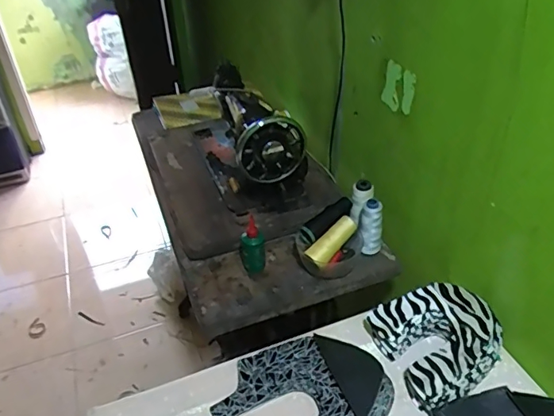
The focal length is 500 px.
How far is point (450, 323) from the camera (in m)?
0.714
